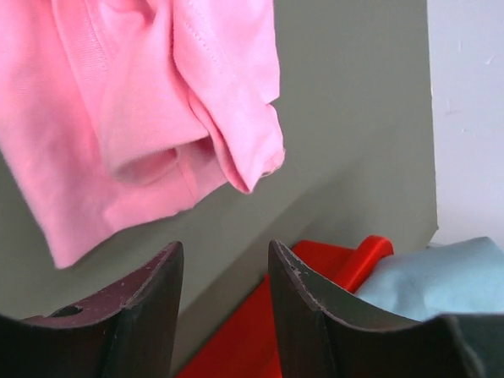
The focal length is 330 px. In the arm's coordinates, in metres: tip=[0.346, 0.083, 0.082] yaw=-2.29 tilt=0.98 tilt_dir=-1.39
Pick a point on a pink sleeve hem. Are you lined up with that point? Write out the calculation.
Pink sleeve hem: pixel (242, 161)
Spot straight below the gripper: (148, 225)
Gap right in the image ≈ 0.019 m
Gap up in the image ≈ 0.039 m
Image right, in the arm's axes = (cos(yaw), sin(yaw)) = (cos(-2.29), sin(-2.29)) = (-0.659, -0.752)
Image up, in the arm's axes = (-sin(yaw), cos(yaw)) = (0.752, -0.659)
Move = gap right × image right + gap up × image up = 0.019 × (-0.659, -0.752) + 0.039 × (0.752, -0.659) = (0.017, -0.040) m
New position = tip + move = (0.346, 0.083) + (0.017, -0.040) = (0.363, 0.043) m
Distance to move = √(0.017² + (-0.040)²) = 0.043 m
Lined up (within 0.02 m)? 0.043 ≥ 0.02, so no
